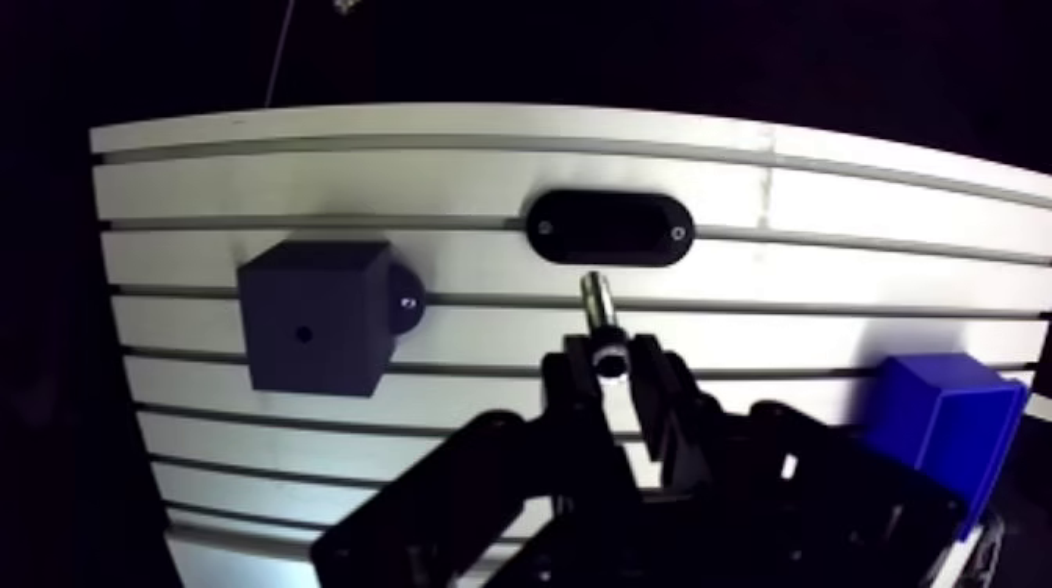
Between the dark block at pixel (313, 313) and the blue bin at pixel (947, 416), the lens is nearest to the dark block.
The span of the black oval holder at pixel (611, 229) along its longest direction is 104 millimeters.
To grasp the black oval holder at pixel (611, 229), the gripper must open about 44 millimeters.
